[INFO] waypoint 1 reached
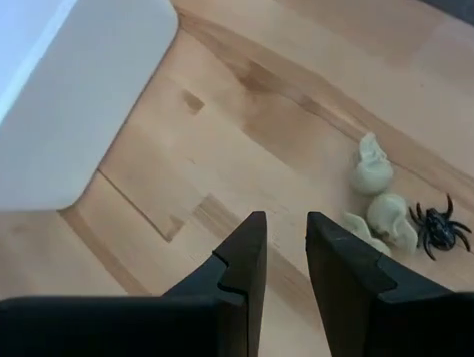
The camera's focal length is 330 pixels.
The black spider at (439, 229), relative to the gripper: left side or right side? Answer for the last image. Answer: right
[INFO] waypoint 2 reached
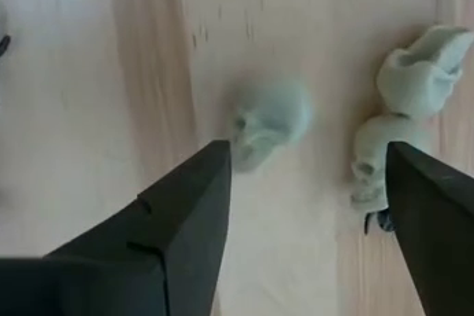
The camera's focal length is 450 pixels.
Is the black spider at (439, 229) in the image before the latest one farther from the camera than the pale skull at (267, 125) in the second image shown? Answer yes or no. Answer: yes
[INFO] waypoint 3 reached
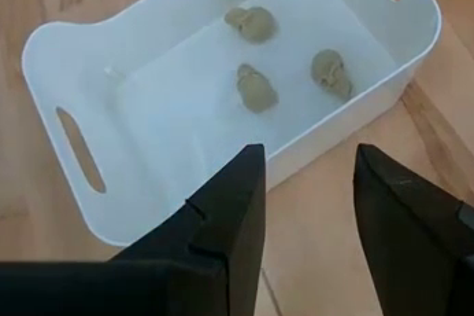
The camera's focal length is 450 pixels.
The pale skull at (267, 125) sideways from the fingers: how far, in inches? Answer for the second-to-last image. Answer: 0.5 inches to the left
